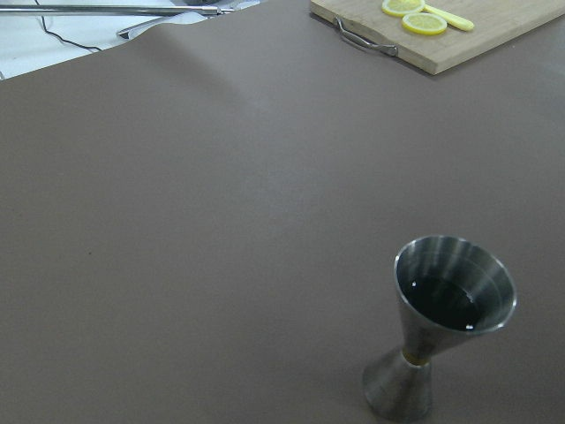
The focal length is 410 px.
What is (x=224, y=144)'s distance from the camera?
407mm

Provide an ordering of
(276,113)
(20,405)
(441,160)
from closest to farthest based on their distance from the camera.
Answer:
(20,405) → (441,160) → (276,113)

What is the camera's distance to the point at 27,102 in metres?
0.458

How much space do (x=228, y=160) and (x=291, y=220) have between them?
96 millimetres

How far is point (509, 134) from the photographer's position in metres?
0.419

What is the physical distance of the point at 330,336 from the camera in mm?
271

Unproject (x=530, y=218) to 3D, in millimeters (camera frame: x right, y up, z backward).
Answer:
(206, -3, -342)

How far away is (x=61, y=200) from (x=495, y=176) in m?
0.388

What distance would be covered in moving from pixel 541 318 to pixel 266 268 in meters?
0.194

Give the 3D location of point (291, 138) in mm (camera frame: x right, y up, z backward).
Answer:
(9, 77, -414)

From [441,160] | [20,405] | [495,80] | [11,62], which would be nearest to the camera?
[20,405]

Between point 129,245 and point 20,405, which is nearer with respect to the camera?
point 20,405

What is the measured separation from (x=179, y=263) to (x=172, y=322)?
49 mm

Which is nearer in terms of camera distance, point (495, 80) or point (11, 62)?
point (495, 80)

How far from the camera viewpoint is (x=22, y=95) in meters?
0.466

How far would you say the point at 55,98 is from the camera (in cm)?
46.2

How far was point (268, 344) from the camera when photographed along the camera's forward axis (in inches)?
10.54

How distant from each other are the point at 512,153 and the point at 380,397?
287mm

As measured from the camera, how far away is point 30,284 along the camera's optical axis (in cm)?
29.7

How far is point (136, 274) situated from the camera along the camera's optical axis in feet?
0.995

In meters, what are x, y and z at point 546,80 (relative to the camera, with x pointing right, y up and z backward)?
(0.317, 0.161, -0.492)

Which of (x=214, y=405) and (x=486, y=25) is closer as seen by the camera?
(x=214, y=405)

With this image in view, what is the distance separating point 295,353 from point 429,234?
14.8 centimetres
